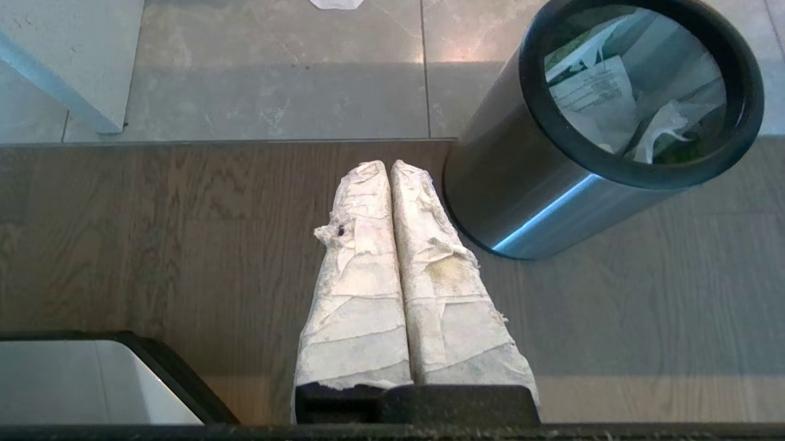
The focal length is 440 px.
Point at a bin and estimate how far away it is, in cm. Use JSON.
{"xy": [619, 113], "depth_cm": 53.0}
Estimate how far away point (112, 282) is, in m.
0.689
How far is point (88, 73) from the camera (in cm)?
66.1
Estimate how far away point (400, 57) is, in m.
0.792
